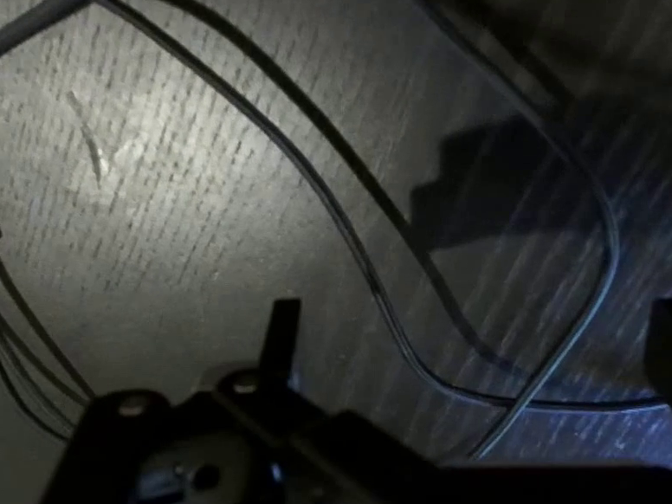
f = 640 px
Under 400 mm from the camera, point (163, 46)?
Yes.
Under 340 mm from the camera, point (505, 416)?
Yes.
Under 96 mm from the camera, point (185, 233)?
No.
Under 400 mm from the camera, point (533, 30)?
Yes.
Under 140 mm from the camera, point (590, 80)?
No.
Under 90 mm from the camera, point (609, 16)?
No.
